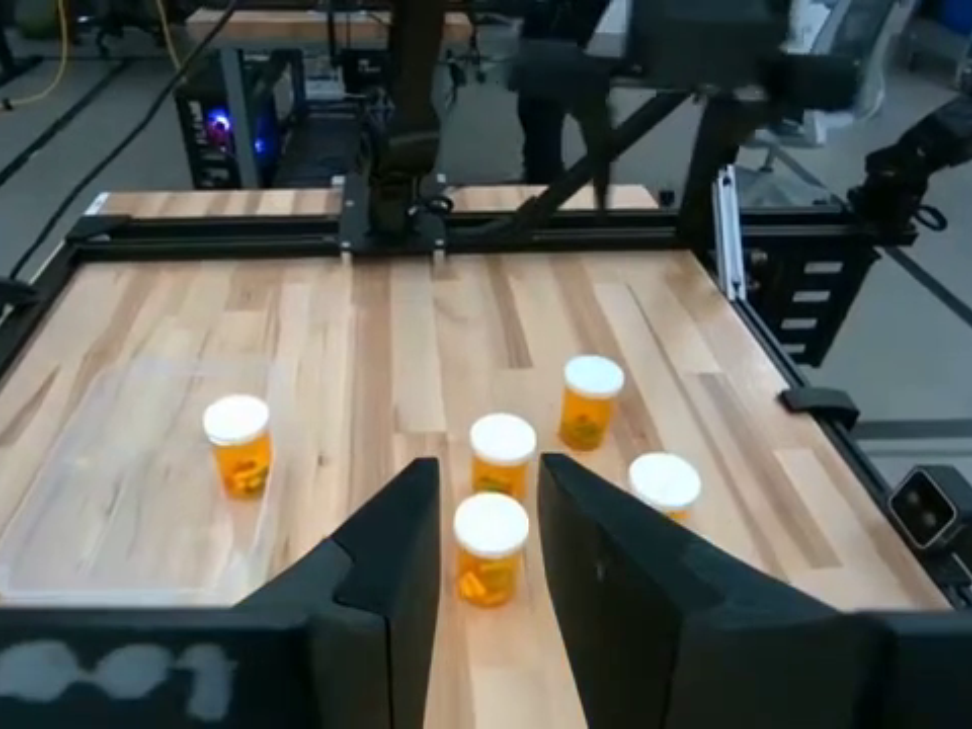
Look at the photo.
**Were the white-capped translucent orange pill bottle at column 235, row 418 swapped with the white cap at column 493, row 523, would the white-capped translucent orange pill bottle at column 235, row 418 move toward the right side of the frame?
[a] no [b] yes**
[b] yes

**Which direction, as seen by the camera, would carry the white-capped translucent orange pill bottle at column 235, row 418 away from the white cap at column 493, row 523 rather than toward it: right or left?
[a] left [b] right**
[a] left

